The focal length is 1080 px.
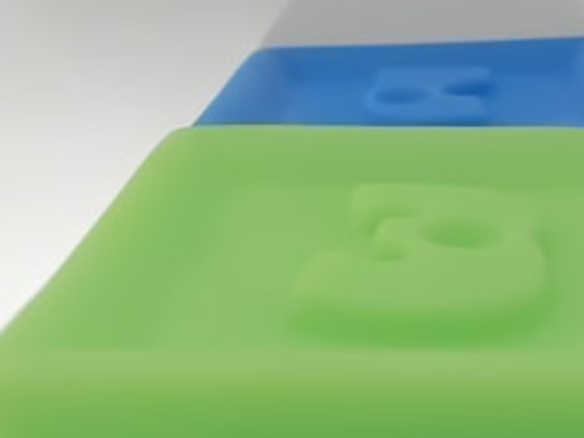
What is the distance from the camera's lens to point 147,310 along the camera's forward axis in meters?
0.080

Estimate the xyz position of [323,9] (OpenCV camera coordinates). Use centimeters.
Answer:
(0.5, -3.1, 16.0)

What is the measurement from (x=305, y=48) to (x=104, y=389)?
0.097 m

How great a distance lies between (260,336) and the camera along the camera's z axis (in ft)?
0.251

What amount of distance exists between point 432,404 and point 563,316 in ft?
0.046

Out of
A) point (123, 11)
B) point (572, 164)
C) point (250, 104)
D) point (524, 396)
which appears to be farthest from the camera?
point (123, 11)

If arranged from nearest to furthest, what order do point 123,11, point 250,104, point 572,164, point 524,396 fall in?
1. point 524,396
2. point 572,164
3. point 250,104
4. point 123,11

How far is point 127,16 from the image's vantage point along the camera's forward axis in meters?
0.165

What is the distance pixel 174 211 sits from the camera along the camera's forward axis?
9.5 centimetres

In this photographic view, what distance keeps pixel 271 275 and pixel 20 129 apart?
0.325ft

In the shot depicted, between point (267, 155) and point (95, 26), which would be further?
point (95, 26)

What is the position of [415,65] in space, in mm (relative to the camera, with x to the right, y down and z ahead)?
(17, -22, 151)

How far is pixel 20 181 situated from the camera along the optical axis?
177mm

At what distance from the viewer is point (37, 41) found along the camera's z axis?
0.168 m

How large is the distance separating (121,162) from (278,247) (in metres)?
0.088

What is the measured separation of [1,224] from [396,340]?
11.6 centimetres

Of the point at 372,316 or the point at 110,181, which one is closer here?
the point at 372,316

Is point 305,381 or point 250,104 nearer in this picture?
point 305,381

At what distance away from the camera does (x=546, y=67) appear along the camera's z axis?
0.484 ft

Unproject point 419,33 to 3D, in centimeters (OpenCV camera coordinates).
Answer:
(1.9, -2.8, 15.9)

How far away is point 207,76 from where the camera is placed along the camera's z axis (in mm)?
167

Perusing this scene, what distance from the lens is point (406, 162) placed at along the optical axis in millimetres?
106
